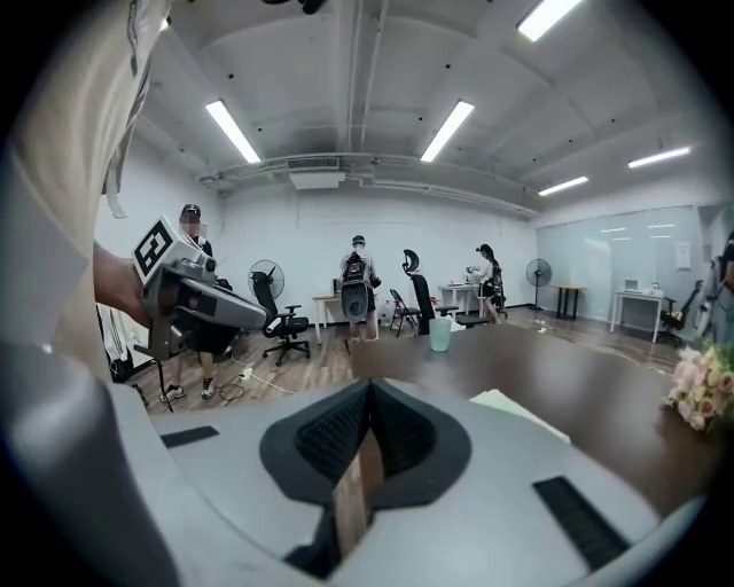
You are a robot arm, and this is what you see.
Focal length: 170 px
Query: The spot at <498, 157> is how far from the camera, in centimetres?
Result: 278.9 cm
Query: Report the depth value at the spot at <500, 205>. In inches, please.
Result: 139.8 in
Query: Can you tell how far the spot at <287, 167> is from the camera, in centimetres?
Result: 237.7 cm
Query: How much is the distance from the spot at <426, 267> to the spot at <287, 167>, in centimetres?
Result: 332.0 cm
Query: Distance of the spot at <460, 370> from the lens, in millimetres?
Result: 425 mm
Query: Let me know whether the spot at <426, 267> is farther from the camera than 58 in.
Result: yes
